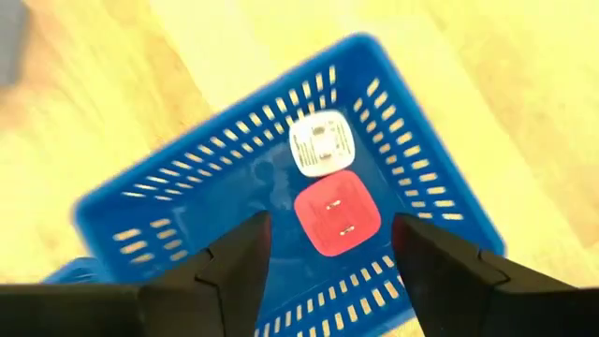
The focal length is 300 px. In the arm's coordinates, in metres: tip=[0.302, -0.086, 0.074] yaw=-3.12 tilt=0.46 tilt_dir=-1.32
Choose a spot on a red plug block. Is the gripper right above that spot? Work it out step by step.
Red plug block: at (338, 212)
Spot straight below the gripper: (330, 214)
Offset right in the image: about 0.003 m
Offset up in the image: about 0.001 m
Image right, in the arm's axes = (cos(yaw), sin(yaw)) = (cos(-3.12), sin(-3.12)) = (-1.000, -0.022)
Image up, in the arm's axes = (-sin(yaw), cos(yaw)) = (0.022, -1.000)
Move = offset right * image right + offset up * image up = 0.003 * (-1.000, -0.022) + 0.001 * (0.022, -1.000) = (-0.003, -0.001) m
Goal = tip + move = (0.302, -0.086) + (-0.003, -0.001) = (0.299, -0.087) m
Distance to move = sqrt((-0.003)^2 + (-0.001)^2) = 0.003 m
Lined up (within 0.02 m)? 0.003 < 0.02, so yes
